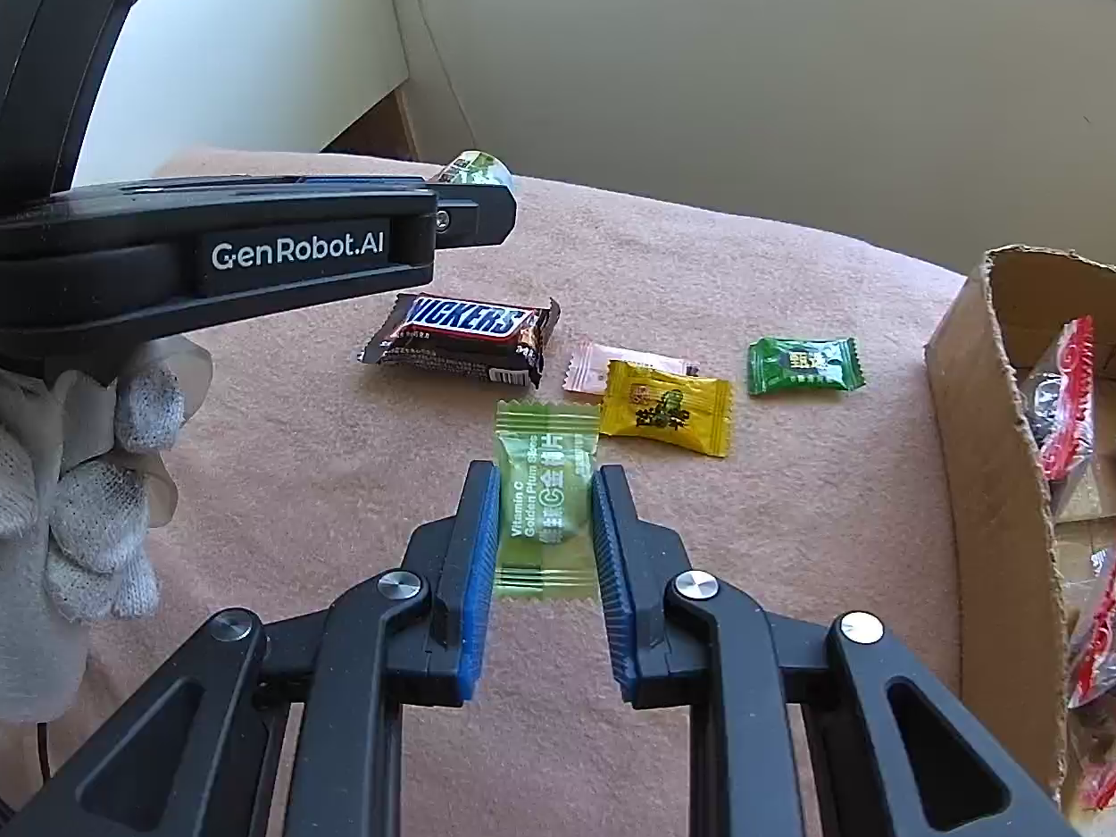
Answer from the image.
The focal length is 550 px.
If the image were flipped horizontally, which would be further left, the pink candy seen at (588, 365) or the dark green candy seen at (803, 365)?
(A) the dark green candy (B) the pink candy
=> A
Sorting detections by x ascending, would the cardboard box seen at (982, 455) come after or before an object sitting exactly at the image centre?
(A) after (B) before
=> A
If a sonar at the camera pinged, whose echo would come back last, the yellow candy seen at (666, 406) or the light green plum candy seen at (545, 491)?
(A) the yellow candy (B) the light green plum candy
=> A
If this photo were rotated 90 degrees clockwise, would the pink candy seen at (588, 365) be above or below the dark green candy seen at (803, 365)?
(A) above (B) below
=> A
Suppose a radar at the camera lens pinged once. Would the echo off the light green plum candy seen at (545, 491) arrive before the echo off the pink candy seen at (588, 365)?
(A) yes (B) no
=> A
